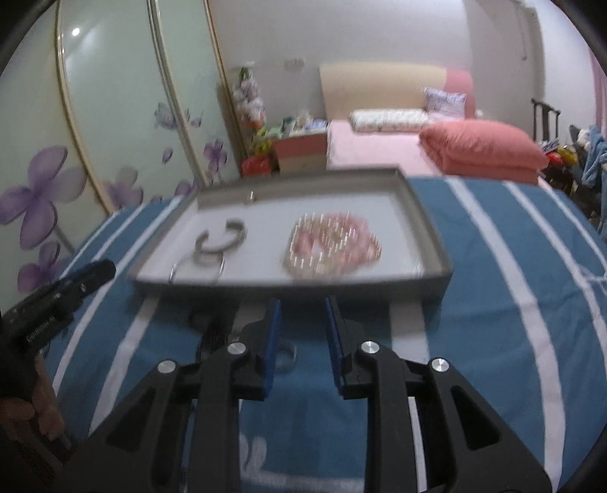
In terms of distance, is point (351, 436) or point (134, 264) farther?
point (134, 264)

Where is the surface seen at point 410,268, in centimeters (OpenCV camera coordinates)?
(10.0, 1.9, 19.9)

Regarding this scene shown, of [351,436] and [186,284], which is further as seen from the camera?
[186,284]

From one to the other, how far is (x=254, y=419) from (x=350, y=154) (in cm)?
133.5

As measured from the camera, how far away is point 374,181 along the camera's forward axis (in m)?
0.31

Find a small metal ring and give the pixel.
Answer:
(285, 354)

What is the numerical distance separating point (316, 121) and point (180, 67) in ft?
4.04

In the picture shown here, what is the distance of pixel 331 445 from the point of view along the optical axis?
0.10 m

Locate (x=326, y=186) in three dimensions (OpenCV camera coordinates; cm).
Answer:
(3.4, -8.7, 32.2)

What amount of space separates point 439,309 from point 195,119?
5.908ft

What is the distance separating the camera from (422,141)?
1200mm

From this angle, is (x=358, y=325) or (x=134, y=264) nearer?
(x=358, y=325)

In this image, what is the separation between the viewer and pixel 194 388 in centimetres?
6.2

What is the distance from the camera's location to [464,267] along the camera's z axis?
187 mm

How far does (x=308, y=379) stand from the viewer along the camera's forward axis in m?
0.14

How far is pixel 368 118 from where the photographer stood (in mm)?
1532

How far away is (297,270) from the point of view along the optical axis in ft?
0.71

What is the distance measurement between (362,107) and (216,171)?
4.482ft
